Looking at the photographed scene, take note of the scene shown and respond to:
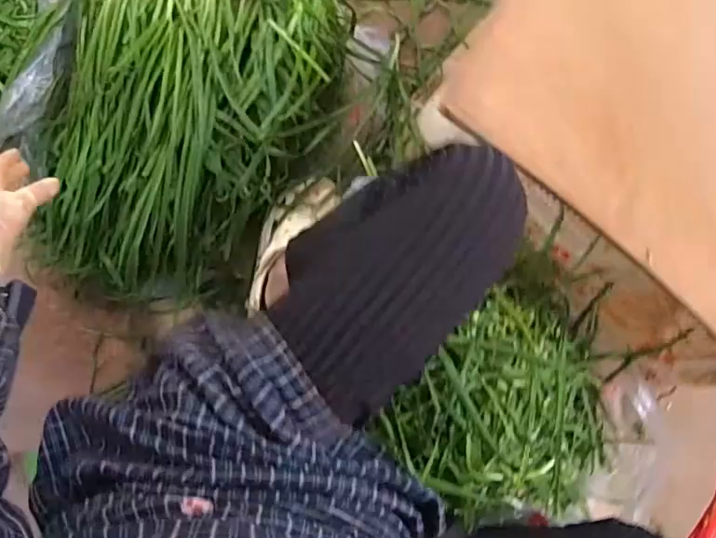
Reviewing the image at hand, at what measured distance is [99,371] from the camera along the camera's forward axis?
82.7cm

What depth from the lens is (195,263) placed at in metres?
0.79

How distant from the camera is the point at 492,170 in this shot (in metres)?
0.60

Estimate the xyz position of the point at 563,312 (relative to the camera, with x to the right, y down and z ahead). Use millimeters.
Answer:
(279, 63, 736)

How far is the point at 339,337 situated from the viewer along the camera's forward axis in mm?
568

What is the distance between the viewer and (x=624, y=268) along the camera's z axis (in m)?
0.71

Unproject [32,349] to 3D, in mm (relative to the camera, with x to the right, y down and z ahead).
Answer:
(-542, 150, 849)

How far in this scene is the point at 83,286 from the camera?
82.0 centimetres

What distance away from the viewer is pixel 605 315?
77.2cm

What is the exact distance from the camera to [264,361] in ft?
1.40

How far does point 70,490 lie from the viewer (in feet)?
1.29
